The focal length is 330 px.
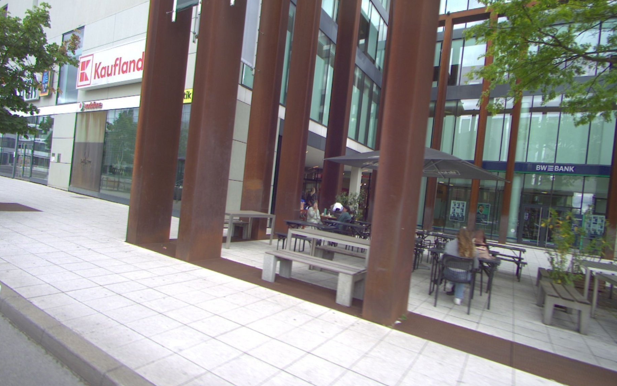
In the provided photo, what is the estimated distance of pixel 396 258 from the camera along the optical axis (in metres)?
3.86

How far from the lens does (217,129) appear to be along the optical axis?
6.03 metres

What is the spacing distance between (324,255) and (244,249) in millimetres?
2121

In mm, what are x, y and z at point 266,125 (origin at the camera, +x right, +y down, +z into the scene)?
(-1127, -1767, 9148)

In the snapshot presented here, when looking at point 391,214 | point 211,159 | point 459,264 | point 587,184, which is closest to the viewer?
point 391,214

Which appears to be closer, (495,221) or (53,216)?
(53,216)

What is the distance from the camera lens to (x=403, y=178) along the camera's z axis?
12.6ft

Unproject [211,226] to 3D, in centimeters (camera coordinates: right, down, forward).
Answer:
(-177, 58, 608)

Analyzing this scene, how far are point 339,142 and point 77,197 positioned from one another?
12025mm

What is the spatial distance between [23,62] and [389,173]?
1142 centimetres

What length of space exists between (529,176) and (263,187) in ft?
58.2

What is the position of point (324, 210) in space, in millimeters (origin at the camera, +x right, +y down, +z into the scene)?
(646, 658, 13103)

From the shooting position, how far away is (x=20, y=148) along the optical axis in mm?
20448

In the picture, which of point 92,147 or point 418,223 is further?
point 92,147

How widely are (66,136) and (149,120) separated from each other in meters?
14.2

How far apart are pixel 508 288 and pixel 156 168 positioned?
7.87 m

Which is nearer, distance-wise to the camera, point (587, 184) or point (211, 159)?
point (211, 159)

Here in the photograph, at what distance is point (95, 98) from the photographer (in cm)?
1581

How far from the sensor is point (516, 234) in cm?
1908

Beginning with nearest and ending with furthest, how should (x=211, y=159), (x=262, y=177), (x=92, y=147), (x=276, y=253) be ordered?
(x=211, y=159), (x=276, y=253), (x=262, y=177), (x=92, y=147)

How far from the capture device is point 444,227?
21112mm

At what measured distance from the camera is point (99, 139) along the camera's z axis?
1544cm

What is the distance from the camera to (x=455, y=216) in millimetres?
21021
